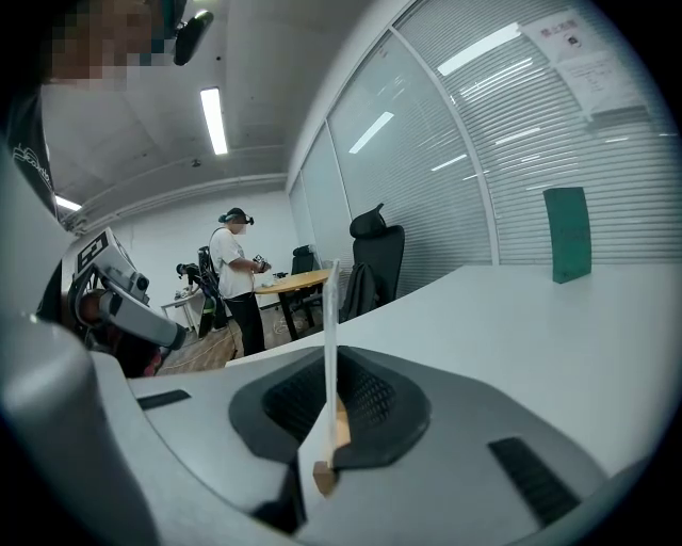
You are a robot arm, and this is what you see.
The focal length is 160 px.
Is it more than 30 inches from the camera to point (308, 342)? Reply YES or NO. NO
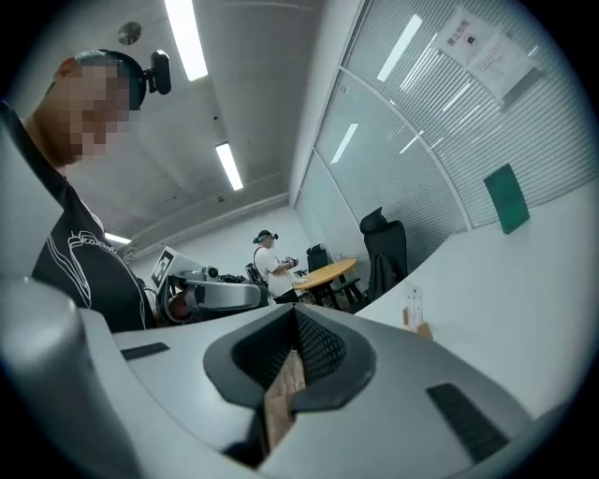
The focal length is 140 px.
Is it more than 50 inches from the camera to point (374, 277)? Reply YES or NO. NO
